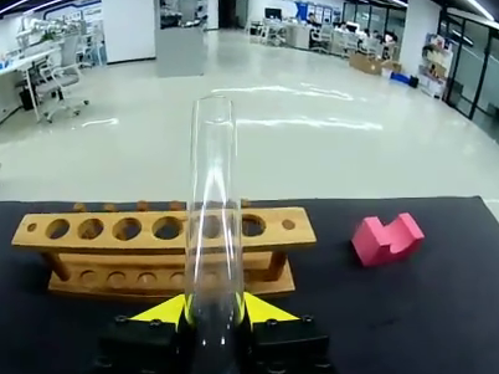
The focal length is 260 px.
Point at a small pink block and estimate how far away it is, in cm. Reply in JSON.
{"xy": [380, 244], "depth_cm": 23.2}
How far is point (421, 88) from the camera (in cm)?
410.5
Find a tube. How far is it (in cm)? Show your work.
Pixel: (215, 269)
Opposite edges: (186, 301), (242, 300)
Size in pixels = √((242 - 186)² + (301 - 300)²) = 56 px
Actual size ≈ 2.1 cm
Depth = focal length · actual size / size in pixels = 260 · 2.1 / 56 = 9.8 cm
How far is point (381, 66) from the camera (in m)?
4.410
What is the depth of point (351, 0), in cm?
483.5
